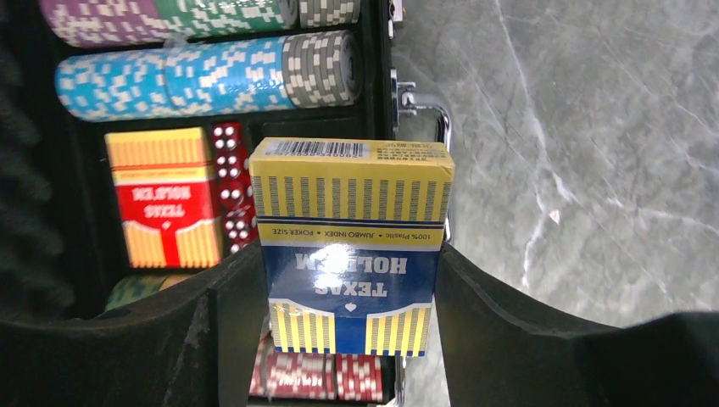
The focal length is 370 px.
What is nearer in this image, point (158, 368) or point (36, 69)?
point (158, 368)

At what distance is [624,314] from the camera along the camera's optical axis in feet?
0.796

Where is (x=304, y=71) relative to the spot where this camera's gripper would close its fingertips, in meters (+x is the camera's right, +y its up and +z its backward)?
(-0.026, 0.086, -0.042)

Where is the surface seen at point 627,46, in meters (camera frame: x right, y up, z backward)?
(0.151, 0.090, -0.210)

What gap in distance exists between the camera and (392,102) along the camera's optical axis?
7.86 inches

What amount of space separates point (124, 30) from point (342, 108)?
130 mm

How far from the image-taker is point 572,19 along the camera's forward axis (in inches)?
8.30

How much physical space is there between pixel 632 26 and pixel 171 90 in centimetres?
26.3

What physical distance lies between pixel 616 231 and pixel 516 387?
0.215m

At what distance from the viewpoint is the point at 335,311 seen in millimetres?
145

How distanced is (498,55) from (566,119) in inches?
2.24

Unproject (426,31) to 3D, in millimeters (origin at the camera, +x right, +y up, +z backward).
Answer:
(37, 103, -223)

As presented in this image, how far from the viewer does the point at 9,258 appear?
0.210 meters

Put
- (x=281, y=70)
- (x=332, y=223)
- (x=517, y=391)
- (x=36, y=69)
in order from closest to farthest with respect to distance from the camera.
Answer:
(x=517, y=391) → (x=332, y=223) → (x=281, y=70) → (x=36, y=69)

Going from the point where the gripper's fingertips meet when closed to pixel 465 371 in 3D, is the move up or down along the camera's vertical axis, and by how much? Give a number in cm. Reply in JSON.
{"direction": "down", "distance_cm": 2.6}

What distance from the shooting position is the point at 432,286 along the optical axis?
0.138 metres

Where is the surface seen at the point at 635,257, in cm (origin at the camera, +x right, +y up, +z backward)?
(17.3, -3.6, -23.4)

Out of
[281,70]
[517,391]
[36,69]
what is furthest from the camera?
[36,69]

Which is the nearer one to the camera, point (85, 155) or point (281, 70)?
point (281, 70)

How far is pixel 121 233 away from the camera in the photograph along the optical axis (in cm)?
24.9

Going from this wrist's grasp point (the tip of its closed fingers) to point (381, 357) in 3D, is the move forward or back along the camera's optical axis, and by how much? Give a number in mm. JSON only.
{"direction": "forward", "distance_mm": 77}

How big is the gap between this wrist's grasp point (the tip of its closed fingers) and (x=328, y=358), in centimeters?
11.6

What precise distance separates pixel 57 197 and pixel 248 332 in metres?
0.201

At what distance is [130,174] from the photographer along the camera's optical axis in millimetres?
237

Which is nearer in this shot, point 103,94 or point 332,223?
point 332,223

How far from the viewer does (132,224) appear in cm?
24.5
